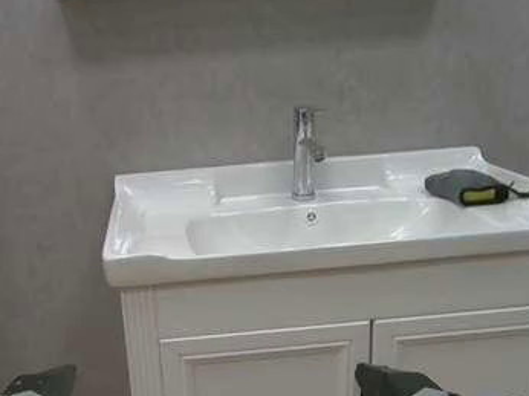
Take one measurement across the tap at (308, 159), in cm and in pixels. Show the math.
True size ~ 19.2 cm
Edges: (308, 199), (310, 107)
Apparent size = sqrt((310 - 308)**2 + (199 - 107)**2) = 92 px
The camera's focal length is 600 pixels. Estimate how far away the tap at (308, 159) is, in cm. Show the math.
Distance = focal length * true size / apparent size = 600 * 19.2 / 92 = 125.2 cm
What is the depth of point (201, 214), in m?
1.232
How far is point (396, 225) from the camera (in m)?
1.213
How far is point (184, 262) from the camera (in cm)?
87.4
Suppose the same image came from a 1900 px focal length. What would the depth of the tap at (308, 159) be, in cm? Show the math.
Distance = focal length * true size / apparent size = 1900 * 19.2 / 92 = 396.5 cm
